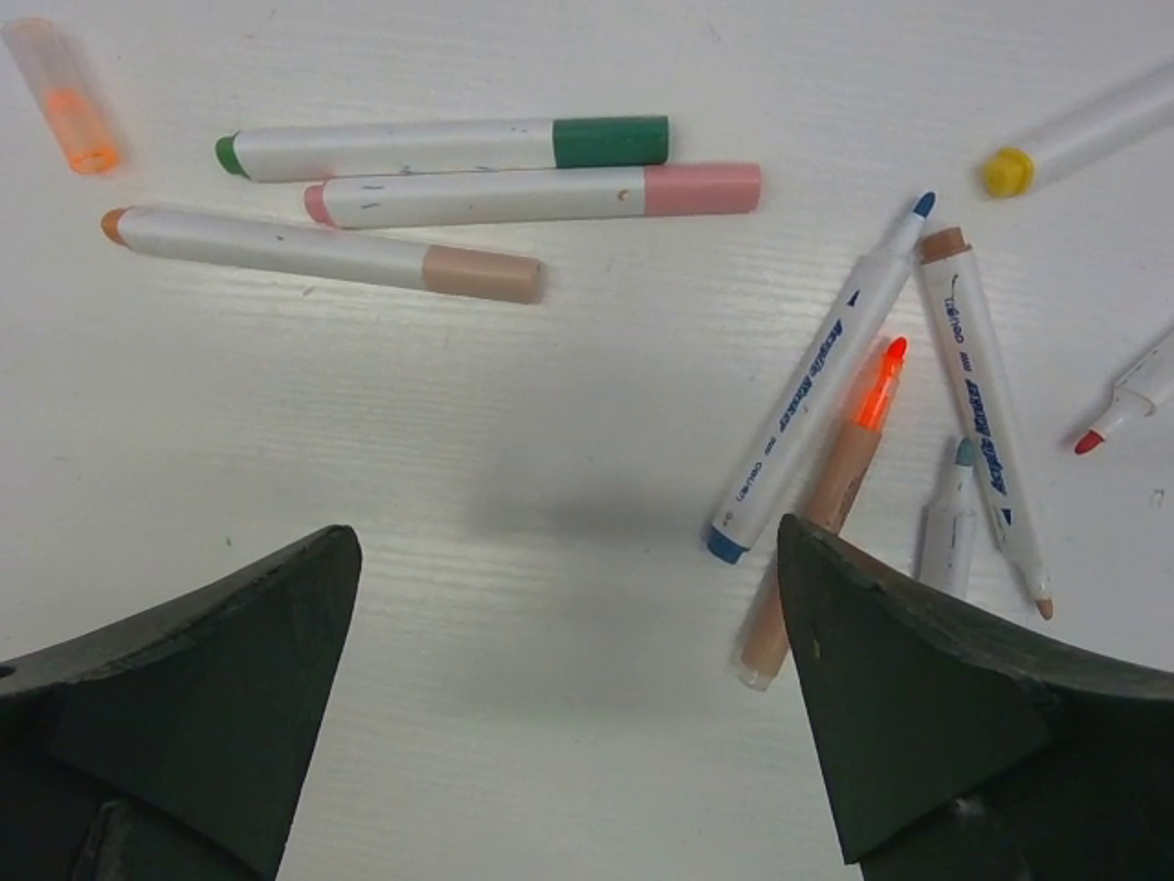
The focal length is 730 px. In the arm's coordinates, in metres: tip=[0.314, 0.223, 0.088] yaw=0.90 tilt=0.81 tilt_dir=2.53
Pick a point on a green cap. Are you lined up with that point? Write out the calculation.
Green cap: at (600, 142)
Going straight down, the gripper lands at: (586, 497)
Gap right in the image ≈ 0.006 m
Gap up in the image ≈ 0.095 m
Image right, in the arm's axes = (cos(yaw), sin(yaw)) = (cos(0.90), sin(0.90)) = (0.622, 0.783)
Image up, in the arm's axes = (-sin(yaw), cos(yaw)) = (-0.783, 0.622)
Move = gap right × image right + gap up × image up = 0.006 × (0.622, 0.783) + 0.095 × (-0.783, 0.622) = (-0.071, 0.064) m
New position = tip + move = (0.314, 0.223) + (-0.071, 0.064) = (0.243, 0.287) m
Length of the move = √((-0.071)² + 0.064²) = 0.096 m
Lined up (within 0.02 m)? 0.096 ≥ 0.02, so no
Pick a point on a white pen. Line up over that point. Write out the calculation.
White pen: at (846, 334)
Going straight down, the gripper lands at: (586, 497)
Gap right in the image ≈ 0.070 m
Gap up in the image ≈ 0.045 m
Image right, in the arm's axes = (cos(yaw), sin(yaw)) = (cos(0.90), sin(0.90)) = (0.622, 0.783)
Image up, in the arm's axes = (-sin(yaw), cos(yaw)) = (-0.783, 0.622)
Move = gap right × image right + gap up × image up = 0.070 × (0.622, 0.783) + 0.045 × (-0.783, 0.622) = (0.008, 0.083) m
New position = tip + move = (0.314, 0.223) + (0.008, 0.083) = (0.322, 0.306) m
Length of the move = √(0.008² + 0.083²) = 0.083 m
Lined up already (within 0.02 m)? 0.083 ≥ 0.02, so no
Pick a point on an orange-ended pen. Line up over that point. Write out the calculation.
Orange-ended pen: at (43, 55)
Going straight down, the gripper lands at: (586, 497)
Gap right in the image ≈ -0.150 m
Gap up in the image ≈ 0.126 m
Image right, in the arm's axes = (cos(yaw), sin(yaw)) = (cos(0.90), sin(0.90)) = (0.622, 0.783)
Image up, in the arm's axes = (-sin(yaw), cos(yaw)) = (-0.783, 0.622)
Move = gap right × image right + gap up × image up = -0.150 × (0.622, 0.783) + 0.126 × (-0.783, 0.622) = (-0.192, -0.039) m
New position = tip + move = (0.314, 0.223) + (-0.192, -0.039) = (0.122, 0.184) m
Length of the move = √((-0.192)² + (-0.039)²) = 0.196 m
Lined up already (within 0.02 m)? 0.196 ≥ 0.02, so no
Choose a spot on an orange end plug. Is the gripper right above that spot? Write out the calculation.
Orange end plug: at (874, 408)
Going straight down, the gripper lands at: (586, 497)
Gap right in the image ≈ 0.079 m
Gap up in the image ≈ 0.026 m
Image right, in the arm's axes = (cos(yaw), sin(yaw)) = (cos(0.90), sin(0.90)) = (0.622, 0.783)
Image up, in the arm's axes = (-sin(yaw), cos(yaw)) = (-0.783, 0.622)
Move = gap right × image right + gap up × image up = 0.079 × (0.622, 0.783) + 0.026 × (-0.783, 0.622) = (0.029, 0.078) m
New position = tip + move = (0.314, 0.223) + (0.029, 0.078) = (0.343, 0.301) m
Length of the move = √(0.029² + 0.078²) = 0.083 m
Lined up (within 0.02 m)? 0.083 ≥ 0.02, so no
